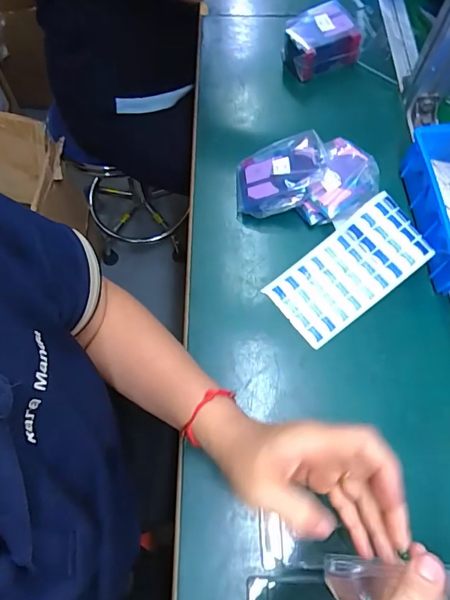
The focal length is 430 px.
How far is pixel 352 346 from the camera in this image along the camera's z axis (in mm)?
478

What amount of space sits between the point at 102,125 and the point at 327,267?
54.3 centimetres

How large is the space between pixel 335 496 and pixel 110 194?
117.1cm

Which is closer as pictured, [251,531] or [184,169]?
[251,531]

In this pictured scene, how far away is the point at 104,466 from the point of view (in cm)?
33.7

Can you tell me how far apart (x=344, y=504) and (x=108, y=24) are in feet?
2.38

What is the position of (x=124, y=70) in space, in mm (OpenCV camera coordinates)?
(-194, -448, 803)

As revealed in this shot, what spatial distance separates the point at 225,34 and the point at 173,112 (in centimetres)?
16.2

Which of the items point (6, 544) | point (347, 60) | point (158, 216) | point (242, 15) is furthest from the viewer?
point (158, 216)

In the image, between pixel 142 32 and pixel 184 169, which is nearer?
pixel 142 32

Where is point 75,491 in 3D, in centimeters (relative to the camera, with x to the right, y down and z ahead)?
(-9.8, 12.4, 29.1)

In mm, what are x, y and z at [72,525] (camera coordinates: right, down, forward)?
(-97, 141, 283)

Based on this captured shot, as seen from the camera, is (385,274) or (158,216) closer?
(385,274)

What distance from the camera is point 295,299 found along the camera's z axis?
1.621 ft

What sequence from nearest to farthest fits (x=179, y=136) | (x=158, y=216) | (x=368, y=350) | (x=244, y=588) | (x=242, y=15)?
1. (x=244, y=588)
2. (x=368, y=350)
3. (x=242, y=15)
4. (x=179, y=136)
5. (x=158, y=216)

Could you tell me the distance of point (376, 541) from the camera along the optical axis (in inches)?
11.92

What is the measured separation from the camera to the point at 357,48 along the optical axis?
1.978 feet

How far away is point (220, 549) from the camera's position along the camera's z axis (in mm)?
410

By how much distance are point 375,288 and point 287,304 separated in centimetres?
9.8

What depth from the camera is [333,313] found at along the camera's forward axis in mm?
487

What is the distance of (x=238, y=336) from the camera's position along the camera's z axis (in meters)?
0.49

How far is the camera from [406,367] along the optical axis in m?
0.47

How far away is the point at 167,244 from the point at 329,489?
1.03 meters
